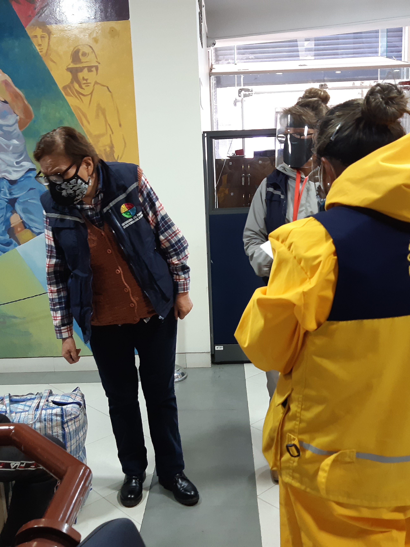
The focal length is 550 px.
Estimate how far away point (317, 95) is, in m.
2.16
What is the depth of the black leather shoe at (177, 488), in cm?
234.1
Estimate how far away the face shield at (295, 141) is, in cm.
206.0
